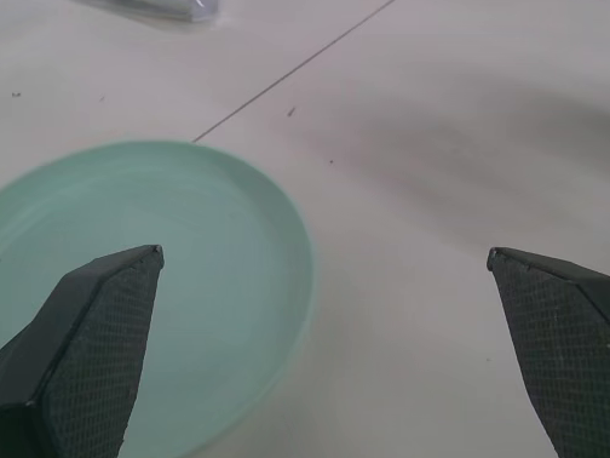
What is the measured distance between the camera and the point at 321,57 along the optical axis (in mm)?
413

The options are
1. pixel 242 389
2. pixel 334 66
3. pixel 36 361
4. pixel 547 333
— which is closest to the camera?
pixel 36 361

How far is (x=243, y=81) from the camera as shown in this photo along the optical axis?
385 mm

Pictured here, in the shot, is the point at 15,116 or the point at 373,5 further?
the point at 373,5

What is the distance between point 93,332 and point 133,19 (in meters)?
0.458

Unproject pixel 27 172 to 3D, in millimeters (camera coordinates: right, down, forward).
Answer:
(-172, -35, 286)

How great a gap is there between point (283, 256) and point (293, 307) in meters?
0.033

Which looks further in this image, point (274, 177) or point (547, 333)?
point (274, 177)

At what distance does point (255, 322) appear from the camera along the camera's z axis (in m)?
0.235

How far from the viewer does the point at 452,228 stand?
11.23 inches

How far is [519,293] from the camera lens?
0.094 meters

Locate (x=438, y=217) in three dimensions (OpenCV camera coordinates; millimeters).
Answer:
(80, -7, 291)

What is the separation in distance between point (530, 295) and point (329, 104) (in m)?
0.298

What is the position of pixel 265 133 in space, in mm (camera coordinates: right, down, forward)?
(-28, -68, 340)

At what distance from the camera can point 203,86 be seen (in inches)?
14.91

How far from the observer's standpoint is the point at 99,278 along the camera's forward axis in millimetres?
75

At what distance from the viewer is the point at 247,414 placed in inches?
8.14

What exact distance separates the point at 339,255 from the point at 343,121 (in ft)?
0.415

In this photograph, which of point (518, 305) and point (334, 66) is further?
point (334, 66)

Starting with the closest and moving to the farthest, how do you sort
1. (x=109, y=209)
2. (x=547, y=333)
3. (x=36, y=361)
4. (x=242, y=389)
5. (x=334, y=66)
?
(x=36, y=361) < (x=547, y=333) < (x=242, y=389) < (x=109, y=209) < (x=334, y=66)

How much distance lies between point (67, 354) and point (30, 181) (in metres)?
0.270

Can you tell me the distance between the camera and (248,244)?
26.7 centimetres

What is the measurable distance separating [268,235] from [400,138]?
0.131m
